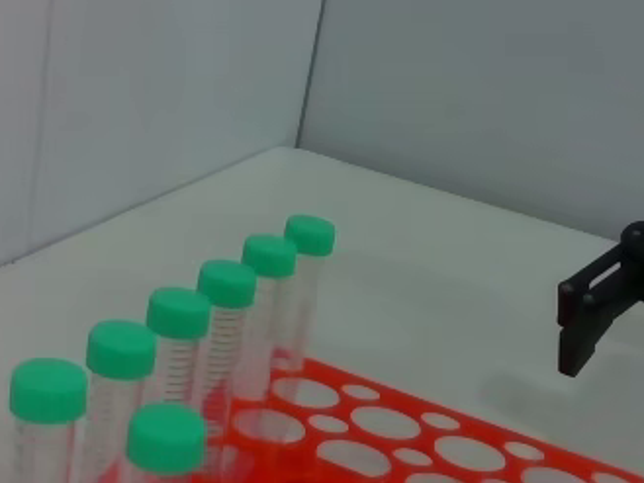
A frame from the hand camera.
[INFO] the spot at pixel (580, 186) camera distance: 93.6 cm
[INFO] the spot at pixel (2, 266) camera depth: 66.4 cm
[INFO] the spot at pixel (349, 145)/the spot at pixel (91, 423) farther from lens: the spot at pixel (349, 145)
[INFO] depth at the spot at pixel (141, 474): 31.2 cm
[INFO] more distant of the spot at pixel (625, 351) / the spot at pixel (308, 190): the spot at pixel (308, 190)
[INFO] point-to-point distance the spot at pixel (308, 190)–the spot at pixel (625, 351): 27.6 cm
